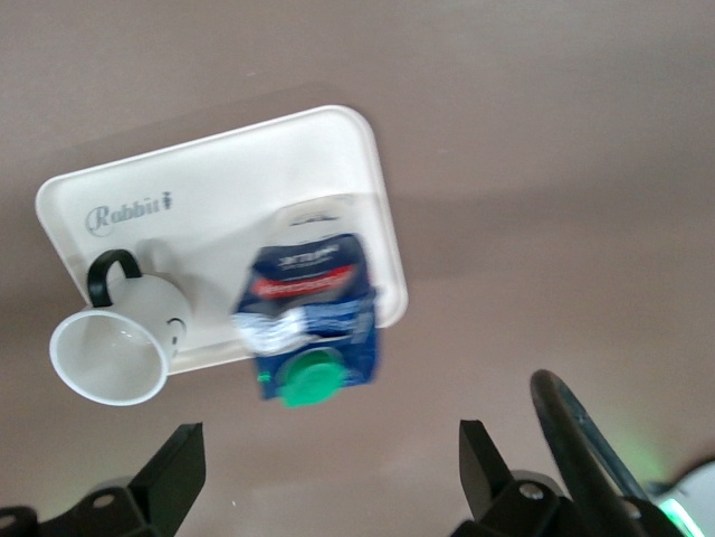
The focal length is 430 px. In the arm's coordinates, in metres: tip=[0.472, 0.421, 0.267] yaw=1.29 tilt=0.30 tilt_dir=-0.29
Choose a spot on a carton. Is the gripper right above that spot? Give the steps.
Carton: pixel (314, 319)
Spot straight below the gripper: (337, 334)
Gap right in the picture ≈ -0.012 m
Gap up in the picture ≈ 0.009 m
Picture right, in the arm's axes = (cos(yaw), sin(yaw)) = (cos(1.29), sin(1.29)) = (0.277, 0.961)
Picture up, in the arm's axes = (-sin(yaw), cos(yaw)) = (-0.961, 0.277)
Move = gap right × picture right + gap up × picture up = -0.012 × (0.277, 0.961) + 0.009 × (-0.961, 0.277) = (-0.012, -0.009) m
Target = tip + move = (0.472, 0.421) + (-0.012, -0.009) = (0.460, 0.412) m
Length of the move = √((-0.012)² + (-0.009)²) = 0.015 m
Lined up (within 0.02 m)? 0.015 < 0.02, so yes
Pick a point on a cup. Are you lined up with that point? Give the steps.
Cup: pixel (113, 352)
Spot straight below the gripper: (337, 334)
Gap right in the picture ≈ -0.222 m
Gap up in the picture ≈ -0.114 m
Picture right, in the arm's axes = (cos(yaw), sin(yaw)) = (cos(1.29), sin(1.29)) = (0.277, 0.961)
Picture up, in the arm's axes = (-sin(yaw), cos(yaw)) = (-0.961, 0.277)
Move = gap right × picture right + gap up × picture up = -0.222 × (0.277, 0.961) + (-0.114) × (-0.961, 0.277) = (0.048, -0.245) m
Target = tip + move = (0.472, 0.421) + (0.048, -0.245) = (0.520, 0.176) m
Length of the move = √(0.048² + (-0.245)²) = 0.250 m
Lined up (within 0.02 m)? 0.250 ≥ 0.02, so no
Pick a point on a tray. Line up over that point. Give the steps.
Tray: pixel (225, 185)
Spot straight below the gripper: (337, 334)
Gap right in the picture ≈ -0.106 m
Gap up in the picture ≈ 0.036 m
Picture right, in the arm's axes = (cos(yaw), sin(yaw)) = (cos(1.29), sin(1.29)) = (0.277, 0.961)
Picture up, in the arm's axes = (-sin(yaw), cos(yaw)) = (-0.961, 0.277)
Move = gap right × picture right + gap up × picture up = -0.106 × (0.277, 0.961) + 0.036 × (-0.961, 0.277) = (-0.064, -0.092) m
Target = tip + move = (0.472, 0.421) + (-0.064, -0.092) = (0.408, 0.329) m
Length of the move = √((-0.064)² + (-0.092)²) = 0.112 m
Lined up to begin with (within 0.02 m)? 0.112 ≥ 0.02, so no
